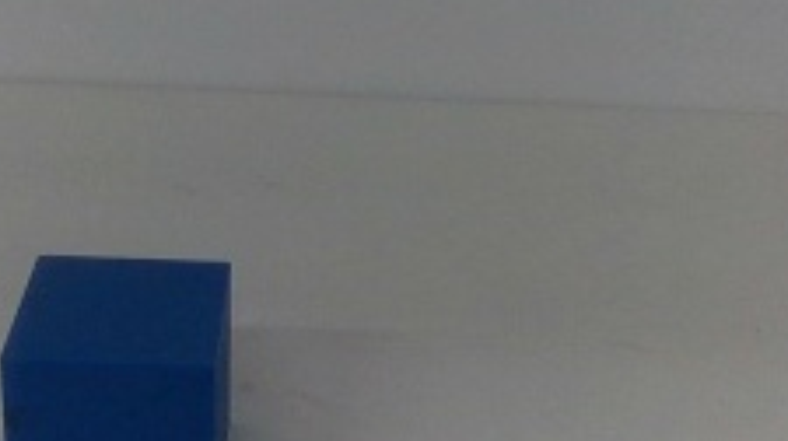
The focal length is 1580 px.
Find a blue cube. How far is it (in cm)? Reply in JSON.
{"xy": [117, 348], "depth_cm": 37.6}
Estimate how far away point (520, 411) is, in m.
0.45
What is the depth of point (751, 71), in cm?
66.4
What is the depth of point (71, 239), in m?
0.54
